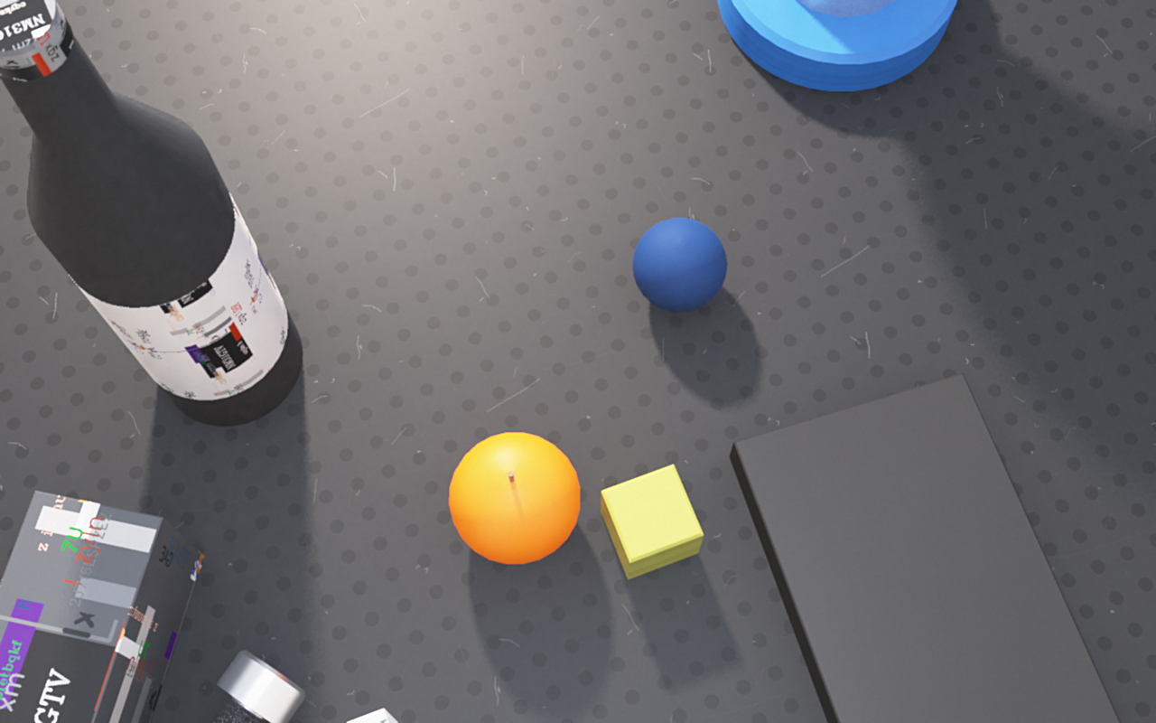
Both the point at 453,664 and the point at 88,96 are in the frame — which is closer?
the point at 88,96

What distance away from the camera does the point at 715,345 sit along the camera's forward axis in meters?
0.73

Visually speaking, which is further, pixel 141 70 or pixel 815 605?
pixel 141 70

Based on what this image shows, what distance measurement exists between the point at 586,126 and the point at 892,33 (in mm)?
179

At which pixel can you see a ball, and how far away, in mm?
(679,265), 692 mm

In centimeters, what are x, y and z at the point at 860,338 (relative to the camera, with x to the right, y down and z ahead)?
(15.1, -1.2, 72.7)

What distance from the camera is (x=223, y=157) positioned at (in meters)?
0.77

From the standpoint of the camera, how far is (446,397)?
71.6cm

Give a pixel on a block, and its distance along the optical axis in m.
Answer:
(650, 521), 0.651 m

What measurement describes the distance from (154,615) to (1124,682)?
1.523ft

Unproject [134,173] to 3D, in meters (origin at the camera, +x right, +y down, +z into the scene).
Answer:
(-0.168, -0.071, 0.515)

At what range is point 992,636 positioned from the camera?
0.64 metres

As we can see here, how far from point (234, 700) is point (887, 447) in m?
0.34

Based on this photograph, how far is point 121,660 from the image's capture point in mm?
600

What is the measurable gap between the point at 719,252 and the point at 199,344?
0.26 m

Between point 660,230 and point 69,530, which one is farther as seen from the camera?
point 660,230

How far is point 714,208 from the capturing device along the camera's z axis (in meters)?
0.76

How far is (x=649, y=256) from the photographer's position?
69.8 cm

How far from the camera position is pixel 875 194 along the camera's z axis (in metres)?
0.76
